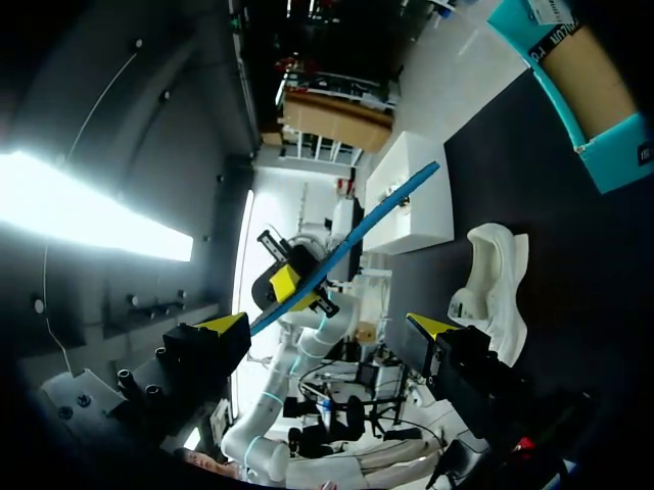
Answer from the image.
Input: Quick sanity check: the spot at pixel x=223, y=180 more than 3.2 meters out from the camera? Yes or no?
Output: Yes
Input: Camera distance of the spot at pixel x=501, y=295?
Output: 0.24 meters
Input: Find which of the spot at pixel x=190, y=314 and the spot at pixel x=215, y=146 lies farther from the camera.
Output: The spot at pixel x=215, y=146
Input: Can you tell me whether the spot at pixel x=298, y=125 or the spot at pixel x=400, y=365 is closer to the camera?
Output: The spot at pixel x=400, y=365
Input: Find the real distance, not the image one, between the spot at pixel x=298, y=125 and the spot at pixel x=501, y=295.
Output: 3.85 meters
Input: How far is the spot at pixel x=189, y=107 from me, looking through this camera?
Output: 2.53 meters
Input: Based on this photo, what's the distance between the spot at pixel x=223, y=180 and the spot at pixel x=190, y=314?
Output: 3.22 meters
